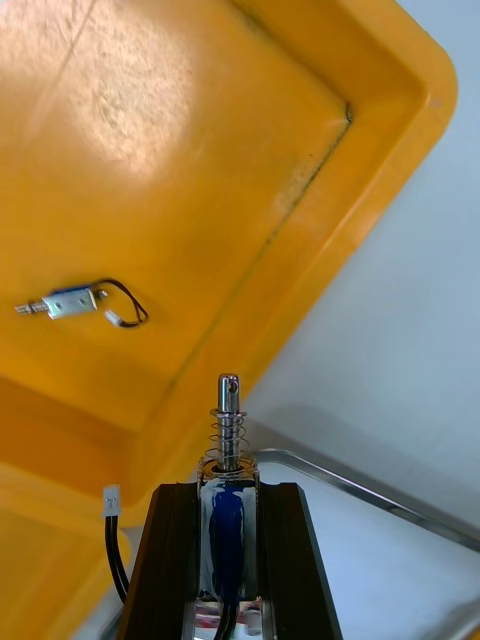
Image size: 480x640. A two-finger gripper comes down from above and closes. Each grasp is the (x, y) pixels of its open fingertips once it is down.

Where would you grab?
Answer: [[66, 269], [82, 322]]

